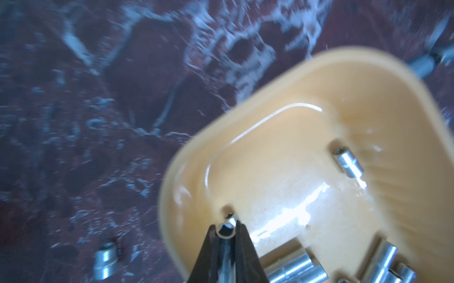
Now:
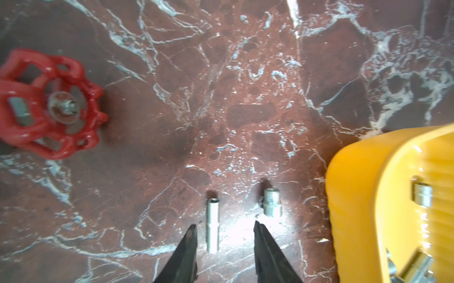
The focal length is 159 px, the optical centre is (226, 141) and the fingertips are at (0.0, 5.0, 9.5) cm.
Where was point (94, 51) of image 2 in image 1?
out of view
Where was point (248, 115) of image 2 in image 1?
[84, 176]
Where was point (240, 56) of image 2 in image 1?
[51, 127]
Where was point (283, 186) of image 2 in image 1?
[150, 228]
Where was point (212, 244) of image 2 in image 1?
out of view
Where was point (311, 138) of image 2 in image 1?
[160, 166]
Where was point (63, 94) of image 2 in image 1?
out of view
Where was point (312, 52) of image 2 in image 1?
[119, 79]
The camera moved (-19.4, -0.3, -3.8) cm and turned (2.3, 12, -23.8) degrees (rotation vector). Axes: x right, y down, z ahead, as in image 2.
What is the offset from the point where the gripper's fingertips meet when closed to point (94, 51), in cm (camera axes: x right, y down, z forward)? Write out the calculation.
Match in image 1: out of view, so can't triangulate
Depth by eye ≈ 13.5 cm
Right of the camera ≈ -11.2 cm
Down from the camera ≈ -7.2 cm
From the fingertips = (right, down, depth) - fingertips = (-11.2, -7.2, 13.5) - (0.0, 5.0, 9.5) = (-11.2, -12.2, 4.0) cm
Would closing now pinch that exact spot? no
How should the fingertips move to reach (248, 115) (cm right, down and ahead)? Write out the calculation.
Match in image 1: (84, 176)
Lens distortion: small
Without the rotation = (84, 176) rotated by (-2.3, -12, 23.8) degrees = (5, 108)
Parallax in x = 5 - 248 = -243 px
Pixels from centre = 5 - 226 = -221 px
Depth = (focal length × move right - pixels from centre × move ahead) / parallax = (159 × (-19.4) - (-221) × (-3.8)) / (-243) = (-3084.6 - 839.8) / (-243) = -3924.4 / (-243) = 16.1 cm
Right of the camera ≈ 2.2 cm
Down from the camera ≈ -2.4 cm
From the fingertips = (right, down, depth) - fingertips = (2.2, -2.4, 16.1) - (0.0, 5.0, 9.5) = (2.2, -7.4, 6.6) cm
Would closing now pinch that exact spot? no
